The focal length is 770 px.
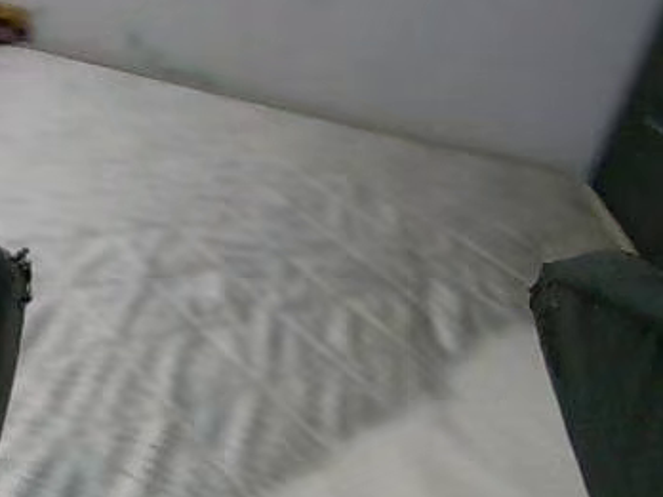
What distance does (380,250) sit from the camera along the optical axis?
0.98 meters

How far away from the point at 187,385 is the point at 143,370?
4.1cm

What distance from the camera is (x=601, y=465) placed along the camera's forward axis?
0.310 ft

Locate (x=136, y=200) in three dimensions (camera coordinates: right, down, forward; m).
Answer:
(-0.243, -0.058, 0.939)

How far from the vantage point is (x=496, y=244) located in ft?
3.54

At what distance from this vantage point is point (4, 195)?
0.87 meters

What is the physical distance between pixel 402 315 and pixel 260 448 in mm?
291

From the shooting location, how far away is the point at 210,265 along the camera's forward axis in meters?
0.85

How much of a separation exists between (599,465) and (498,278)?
916mm

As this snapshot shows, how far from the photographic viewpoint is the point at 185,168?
3.460 feet

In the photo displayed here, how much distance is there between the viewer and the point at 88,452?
0.57 m

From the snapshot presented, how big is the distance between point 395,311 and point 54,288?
367 mm

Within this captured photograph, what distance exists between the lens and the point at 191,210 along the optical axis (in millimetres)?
951

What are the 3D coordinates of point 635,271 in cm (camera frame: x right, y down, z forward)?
(3.4, 0.3, 9.2)

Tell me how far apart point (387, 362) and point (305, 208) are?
315mm

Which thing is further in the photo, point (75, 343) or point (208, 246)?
point (208, 246)

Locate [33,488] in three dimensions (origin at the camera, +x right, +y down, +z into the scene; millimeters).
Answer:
(-210, 170, 525)

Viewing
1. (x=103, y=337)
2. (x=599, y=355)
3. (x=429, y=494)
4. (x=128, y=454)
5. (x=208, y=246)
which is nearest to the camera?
(x=599, y=355)

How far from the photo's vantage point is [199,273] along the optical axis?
83.3 centimetres

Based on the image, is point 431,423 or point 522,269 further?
point 522,269

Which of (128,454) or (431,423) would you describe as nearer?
(431,423)

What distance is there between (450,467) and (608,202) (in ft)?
3.13

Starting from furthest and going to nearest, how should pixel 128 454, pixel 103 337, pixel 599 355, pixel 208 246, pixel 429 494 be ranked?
pixel 208 246, pixel 103 337, pixel 128 454, pixel 429 494, pixel 599 355
